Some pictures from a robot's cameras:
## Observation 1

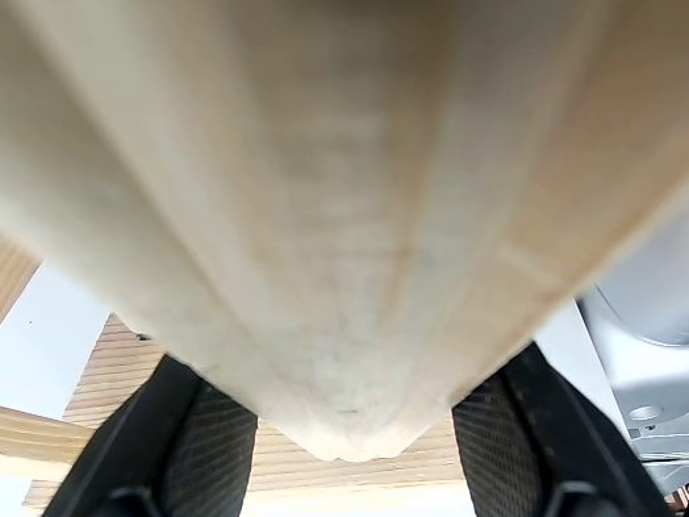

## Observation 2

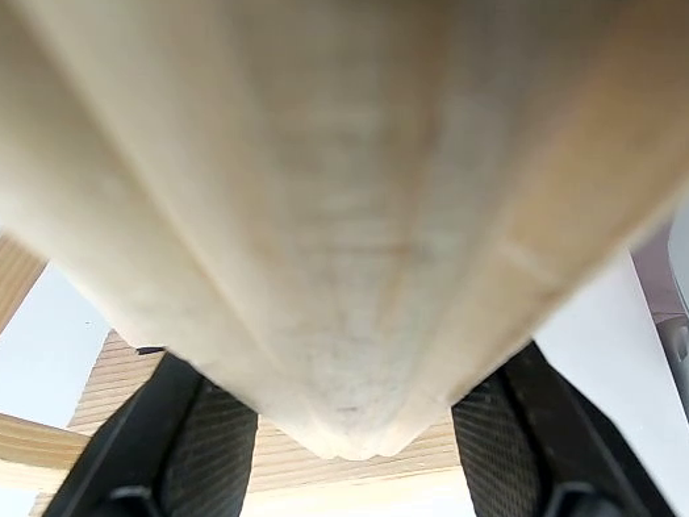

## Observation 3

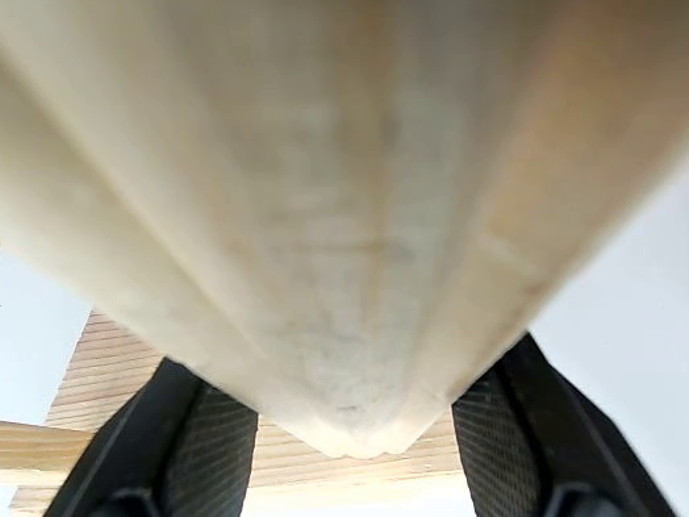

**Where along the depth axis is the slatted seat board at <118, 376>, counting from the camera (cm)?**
19.7 centimeters.

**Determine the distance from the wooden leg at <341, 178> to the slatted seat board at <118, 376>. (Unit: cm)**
20.2 centimeters.

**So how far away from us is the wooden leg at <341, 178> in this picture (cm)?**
4.4 centimeters.

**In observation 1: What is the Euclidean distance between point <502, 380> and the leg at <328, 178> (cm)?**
4.3 centimeters.

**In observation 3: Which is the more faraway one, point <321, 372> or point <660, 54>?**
Point <321, 372>.

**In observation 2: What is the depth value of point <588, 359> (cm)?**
23.1 centimeters.

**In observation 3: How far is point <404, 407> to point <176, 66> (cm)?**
6.4 centimeters.

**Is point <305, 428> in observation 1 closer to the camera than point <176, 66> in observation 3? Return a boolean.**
False

